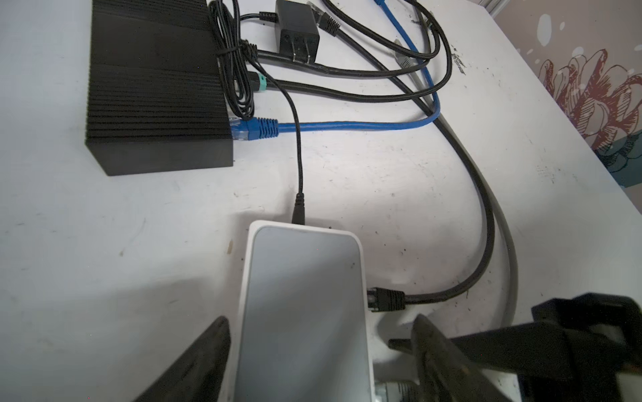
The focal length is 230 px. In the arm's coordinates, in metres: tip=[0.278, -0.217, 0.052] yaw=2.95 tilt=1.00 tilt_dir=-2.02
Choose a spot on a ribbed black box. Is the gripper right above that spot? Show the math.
Ribbed black box: pixel (157, 111)
Spot straight below the gripper: (289, 326)
Gap right in the image ~ -0.087 m
Gap up in the image ~ 0.096 m
Image right, in the arm's axes = (cos(yaw), sin(yaw)) = (cos(2.95), sin(2.95)) = (-0.982, 0.190)
Image up, in the arm's axes = (-sin(yaw), cos(yaw)) = (-0.190, -0.982)
Move = gap right * image right + gap up * image up = -0.087 * (-0.982, 0.190) + 0.096 * (-0.190, -0.982) = (0.067, -0.111) m
Target = tip + move = (0.278, -0.217) + (0.067, -0.111) = (0.345, -0.328) m
Distance to move = sqrt(0.067**2 + (-0.111)**2) = 0.130 m
Lined up (within 0.02 m)? 0.130 >= 0.02, so no
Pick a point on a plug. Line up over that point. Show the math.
Plug: pixel (295, 28)
Spot straight below the gripper: (289, 326)
Gap right in the image ~ -0.017 m, after correcting for the viewing angle (in raw pixels, the point is right of the landing spot)
Gap up in the image ~ 0.210 m
Image right, in the arm's axes = (cos(yaw), sin(yaw)) = (cos(2.95), sin(2.95)) = (-0.982, 0.190)
Image up, in the arm's axes = (-sin(yaw), cos(yaw)) = (-0.190, -0.982)
Move = gap right * image right + gap up * image up = -0.017 * (-0.982, 0.190) + 0.210 * (-0.190, -0.982) = (-0.023, -0.209) m
Target = tip + move = (0.278, -0.217) + (-0.023, -0.209) = (0.255, -0.426) m
Distance to move = sqrt((-0.023)**2 + (-0.209)**2) = 0.210 m
Lined up before the move (within 0.02 m)? 0.210 >= 0.02, so no
